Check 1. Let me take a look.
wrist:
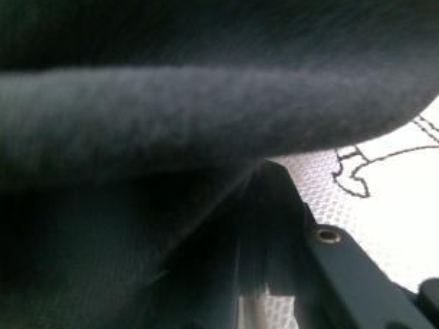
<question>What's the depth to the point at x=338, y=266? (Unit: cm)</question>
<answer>6.0 centimeters</answer>
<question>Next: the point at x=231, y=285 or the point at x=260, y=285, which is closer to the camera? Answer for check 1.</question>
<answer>The point at x=231, y=285</answer>
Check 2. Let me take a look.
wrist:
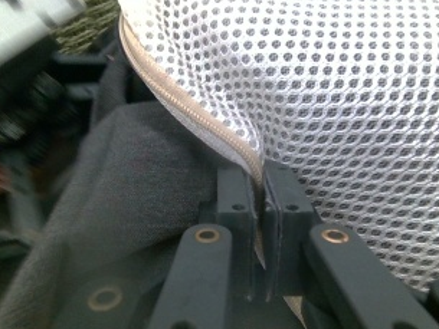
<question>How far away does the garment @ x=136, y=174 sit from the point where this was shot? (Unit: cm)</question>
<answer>11.2 centimeters</answer>
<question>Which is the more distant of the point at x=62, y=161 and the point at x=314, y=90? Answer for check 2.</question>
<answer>The point at x=62, y=161</answer>
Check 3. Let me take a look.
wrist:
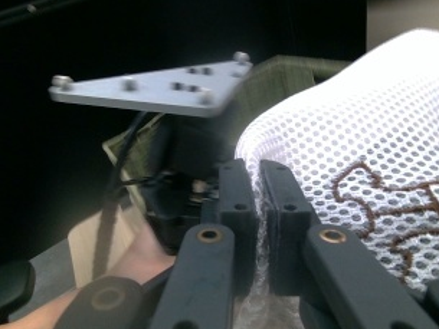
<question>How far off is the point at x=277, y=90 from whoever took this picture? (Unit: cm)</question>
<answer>62.8 centimeters</answer>
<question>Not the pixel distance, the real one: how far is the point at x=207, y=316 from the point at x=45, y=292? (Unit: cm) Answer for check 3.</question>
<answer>160.9 centimeters</answer>
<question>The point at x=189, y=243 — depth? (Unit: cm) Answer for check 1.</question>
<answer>7.0 centimeters</answer>
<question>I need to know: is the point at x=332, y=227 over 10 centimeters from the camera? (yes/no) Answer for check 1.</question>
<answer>No</answer>
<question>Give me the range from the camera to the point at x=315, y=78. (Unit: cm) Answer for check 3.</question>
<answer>56.0 centimeters</answer>
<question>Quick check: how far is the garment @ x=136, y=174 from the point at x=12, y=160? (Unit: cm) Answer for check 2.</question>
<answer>8.1 centimeters</answer>
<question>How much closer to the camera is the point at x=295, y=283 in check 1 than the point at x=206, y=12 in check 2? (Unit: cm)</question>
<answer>2.8 centimeters</answer>
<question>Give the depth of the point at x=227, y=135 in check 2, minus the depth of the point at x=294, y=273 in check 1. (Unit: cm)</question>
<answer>2.7 centimeters</answer>
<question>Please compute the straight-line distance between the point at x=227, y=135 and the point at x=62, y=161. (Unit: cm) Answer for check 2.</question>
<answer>11.3 centimeters</answer>
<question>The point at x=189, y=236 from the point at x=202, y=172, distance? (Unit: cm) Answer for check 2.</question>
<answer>4.9 centimeters</answer>
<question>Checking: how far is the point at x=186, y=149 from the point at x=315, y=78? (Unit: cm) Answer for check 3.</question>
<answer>47.8 centimeters</answer>
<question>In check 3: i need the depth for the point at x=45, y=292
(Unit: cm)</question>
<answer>136.3 centimeters</answer>
